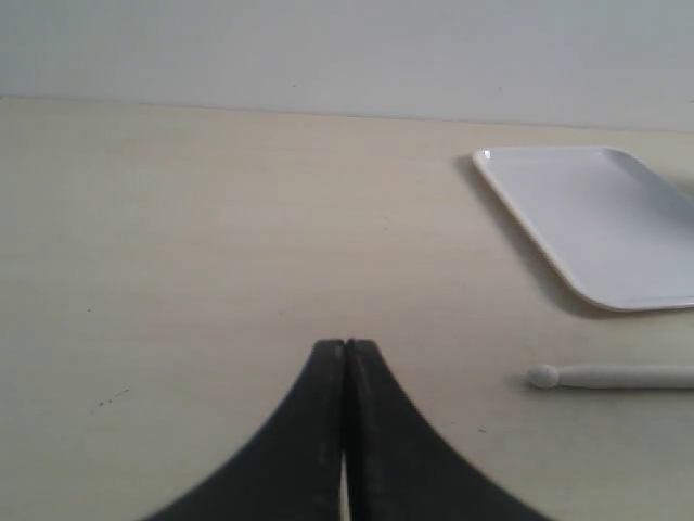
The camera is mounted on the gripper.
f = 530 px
Prompt: I'm trying to tell which is farther from the camera, pixel <73, 296> or pixel <31, 473>.
Response: pixel <73, 296>

Prompt: Is pixel <580, 427> farther from the camera than pixel <77, 493>, or is it the other way around?
Response: pixel <580, 427>

Prompt: So how far away from us is pixel <524, 63> in this picture? I need it in millimeters. Leave out the unit.
Response: 640

Prompt: Checking: how far is pixel <183, 248> from my camera right now? I need it in millimeters. Leave out the unit.
Response: 425

Prompt: how far is pixel <524, 63> from pixel <73, 296> in real life
I need it in millimeters. Leave out the unit.
Response: 542

Prompt: Between pixel <77, 493> and pixel <31, 473>, what's the distance? I need it in millimeters. Leave out the unit.
Response: 28

Prompt: Give me the direct distance from pixel <627, 118> to pixel <183, 248>. I need it in millimeters. Leave out the unit.
Response: 578

Prompt: How far away from the viewer does pixel <627, 118> sit? I need it in millimeters. Leave out the unit.
Response: 689

